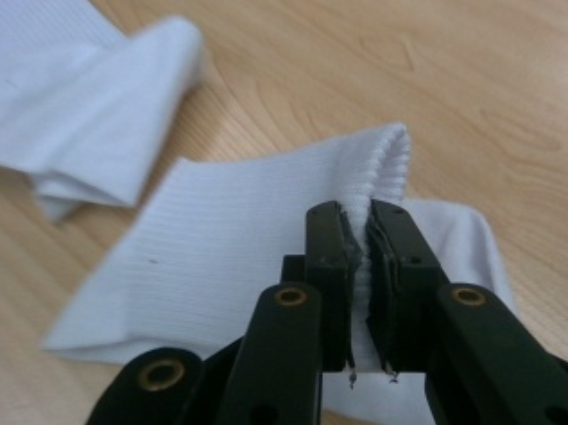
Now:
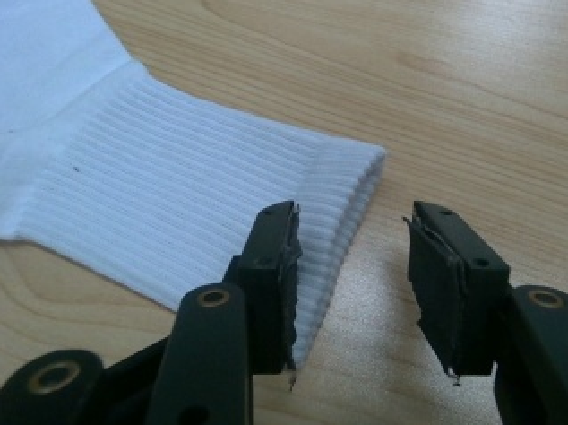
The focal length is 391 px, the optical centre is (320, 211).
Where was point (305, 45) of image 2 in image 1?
out of view
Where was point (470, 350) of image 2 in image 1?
on the gripper
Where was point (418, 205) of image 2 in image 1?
on the gripper
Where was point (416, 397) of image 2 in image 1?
out of view
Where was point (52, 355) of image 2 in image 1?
on the gripper
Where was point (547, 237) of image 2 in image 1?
out of view
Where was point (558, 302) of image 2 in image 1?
on the gripper
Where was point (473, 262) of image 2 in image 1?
on the gripper
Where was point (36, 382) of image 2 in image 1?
on the gripper
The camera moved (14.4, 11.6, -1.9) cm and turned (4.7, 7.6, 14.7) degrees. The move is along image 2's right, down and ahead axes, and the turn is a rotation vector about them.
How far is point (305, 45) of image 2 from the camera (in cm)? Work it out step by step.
In image 1: out of view, so can't triangulate
Depth by eye ~ 16.1 cm
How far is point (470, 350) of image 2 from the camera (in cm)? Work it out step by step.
In image 1: it moves with the camera, so can't triangulate
Depth by eye ~ 7.3 cm
